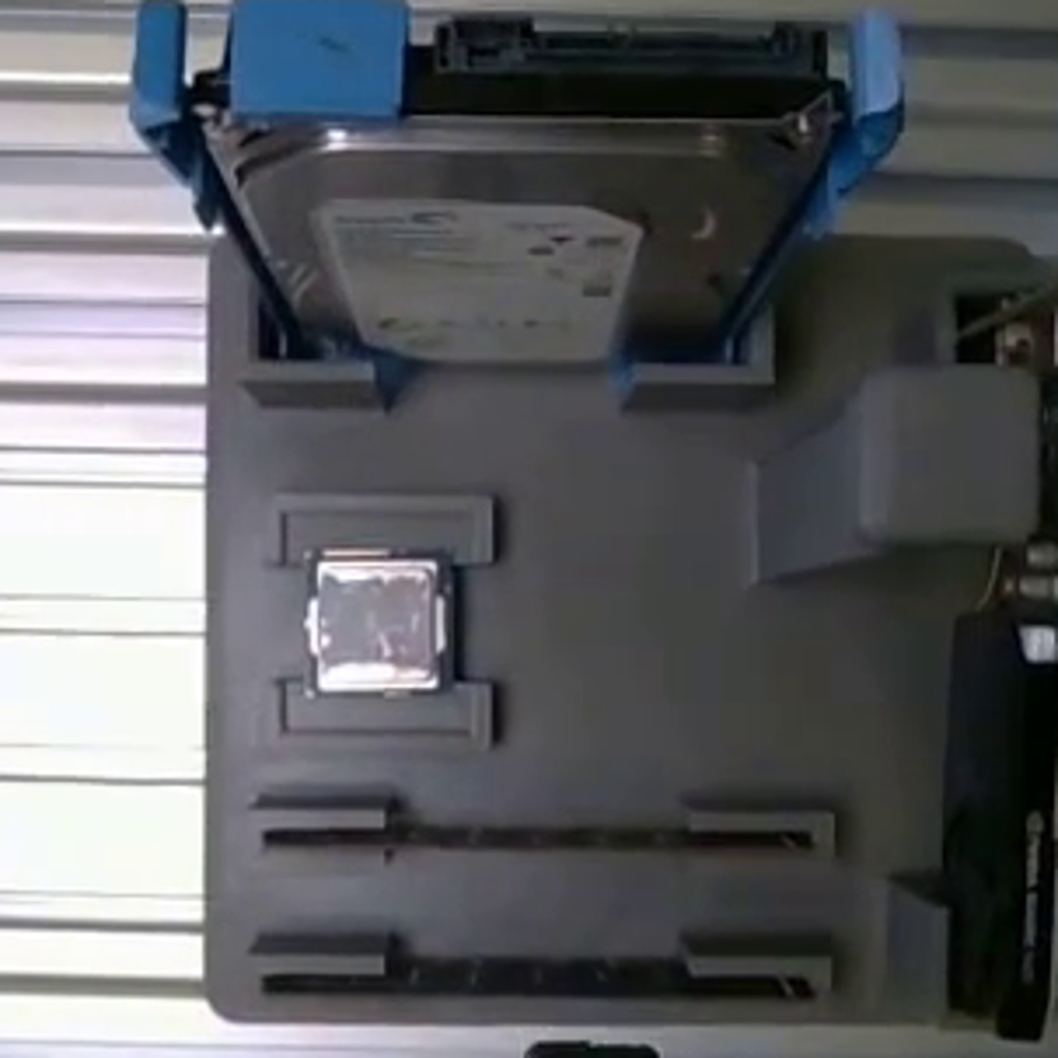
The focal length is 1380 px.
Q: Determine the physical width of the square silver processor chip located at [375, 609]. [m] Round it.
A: ~0.03 m
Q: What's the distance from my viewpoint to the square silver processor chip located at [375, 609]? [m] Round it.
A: ~0.35 m
